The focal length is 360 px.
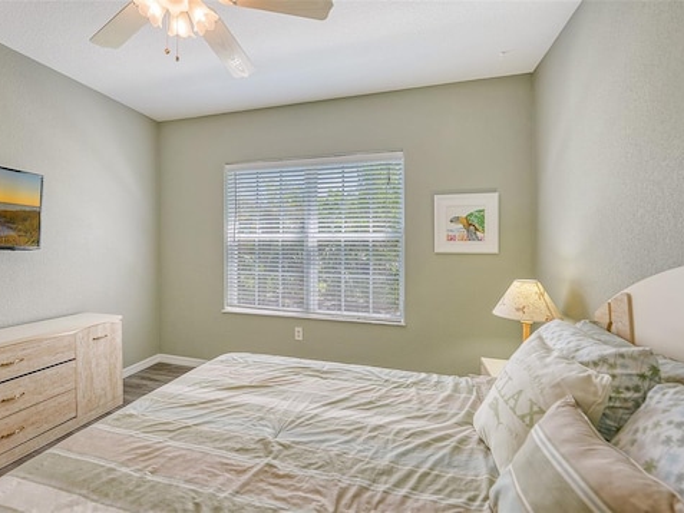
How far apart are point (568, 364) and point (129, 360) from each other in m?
3.67

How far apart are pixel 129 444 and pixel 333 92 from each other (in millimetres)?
3056

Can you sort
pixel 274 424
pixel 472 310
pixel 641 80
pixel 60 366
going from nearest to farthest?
pixel 274 424 < pixel 641 80 < pixel 60 366 < pixel 472 310

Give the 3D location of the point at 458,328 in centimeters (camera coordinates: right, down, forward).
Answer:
(96, 62, 321)

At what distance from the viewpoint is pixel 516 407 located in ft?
3.92

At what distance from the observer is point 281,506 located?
962 mm

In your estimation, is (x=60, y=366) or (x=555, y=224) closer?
(x=60, y=366)

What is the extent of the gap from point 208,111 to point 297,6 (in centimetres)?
240

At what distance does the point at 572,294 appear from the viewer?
2431 mm

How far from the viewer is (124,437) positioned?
47.5 inches

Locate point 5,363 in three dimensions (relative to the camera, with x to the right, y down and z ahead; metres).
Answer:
(-1.99, 0.63, 1.89)

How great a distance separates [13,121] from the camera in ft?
7.67

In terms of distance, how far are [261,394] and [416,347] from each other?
75.9 inches

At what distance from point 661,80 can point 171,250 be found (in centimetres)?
391

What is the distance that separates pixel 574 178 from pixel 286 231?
230 cm

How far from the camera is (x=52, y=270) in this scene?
263 cm

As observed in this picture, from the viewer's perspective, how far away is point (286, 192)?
3539 mm

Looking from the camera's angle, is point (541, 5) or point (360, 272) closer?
point (541, 5)

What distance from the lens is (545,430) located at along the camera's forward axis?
37.8 inches

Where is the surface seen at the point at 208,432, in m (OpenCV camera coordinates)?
(-0.51, 0.66, 1.30)

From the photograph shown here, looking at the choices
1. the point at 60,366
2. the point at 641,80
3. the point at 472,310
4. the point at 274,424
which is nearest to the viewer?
the point at 274,424

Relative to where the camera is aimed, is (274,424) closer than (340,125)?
Yes

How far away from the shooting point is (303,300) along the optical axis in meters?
3.53
